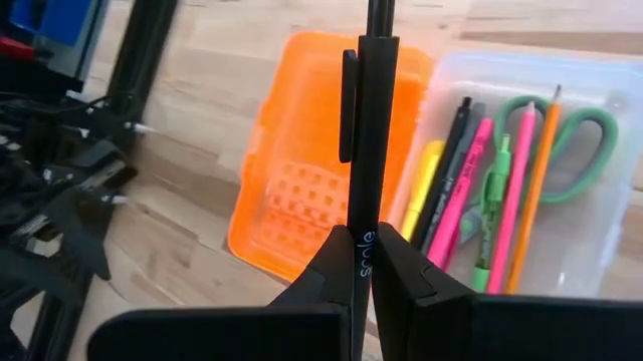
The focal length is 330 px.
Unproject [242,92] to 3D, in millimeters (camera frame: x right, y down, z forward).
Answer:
(-100, -105, 384)

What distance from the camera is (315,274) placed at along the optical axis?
0.070 m

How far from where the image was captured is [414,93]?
0.927 ft

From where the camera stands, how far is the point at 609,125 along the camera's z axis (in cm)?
21.3

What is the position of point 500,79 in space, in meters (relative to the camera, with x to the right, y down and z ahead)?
(0.137, -0.081, 0.255)

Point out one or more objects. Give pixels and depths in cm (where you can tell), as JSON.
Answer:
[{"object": "black pen", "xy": [369, 119], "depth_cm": 8.5}, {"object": "clear tray", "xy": [595, 226]}, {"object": "green pen", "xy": [494, 201], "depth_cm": 23.0}, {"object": "yellow highlighter", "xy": [425, 186], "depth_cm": 26.2}, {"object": "orange pencil", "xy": [536, 181], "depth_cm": 22.2}, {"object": "pink pen", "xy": [465, 191], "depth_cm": 24.6}]

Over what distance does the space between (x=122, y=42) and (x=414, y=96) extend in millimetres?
460

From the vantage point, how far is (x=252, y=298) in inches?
13.40

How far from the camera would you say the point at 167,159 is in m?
0.432

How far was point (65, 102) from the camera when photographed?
0.529 m

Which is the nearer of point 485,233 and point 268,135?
point 485,233

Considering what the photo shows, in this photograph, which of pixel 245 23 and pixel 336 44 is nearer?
pixel 336 44

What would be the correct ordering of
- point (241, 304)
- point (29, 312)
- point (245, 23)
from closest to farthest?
point (241, 304), point (245, 23), point (29, 312)

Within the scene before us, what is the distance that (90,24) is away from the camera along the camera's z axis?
7.859ft

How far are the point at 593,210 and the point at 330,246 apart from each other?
0.223 m

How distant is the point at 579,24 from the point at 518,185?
13.0 centimetres

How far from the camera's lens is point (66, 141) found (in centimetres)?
41.0

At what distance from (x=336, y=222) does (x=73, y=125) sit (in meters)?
0.394
